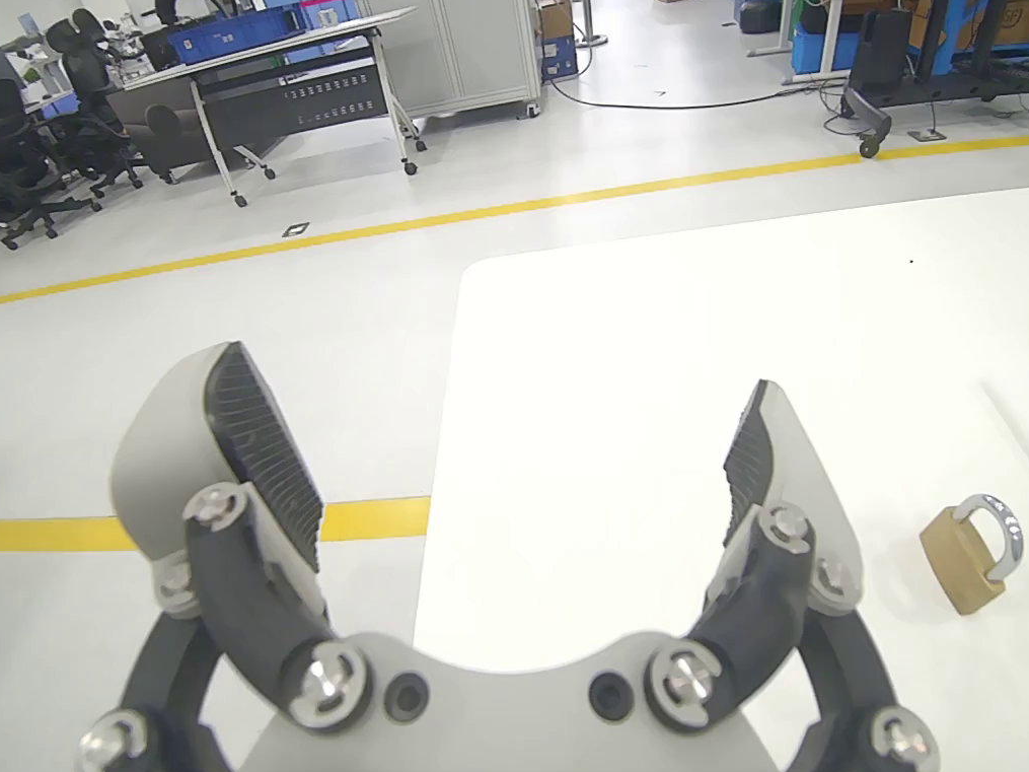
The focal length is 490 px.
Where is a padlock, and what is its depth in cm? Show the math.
Position in the image: (956, 559)
Edge pixels: (952, 506), (1002, 593)
Apparent span = √((1002 - 952)² + (593 - 506)²) = 100 px
Real span ≈ 4.3 cm
Depth = focal length × real span / apparent span = 490 × 4.3 / 100 = 21.1 cm
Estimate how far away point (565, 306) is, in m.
0.446
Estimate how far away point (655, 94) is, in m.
2.972
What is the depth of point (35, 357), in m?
2.012
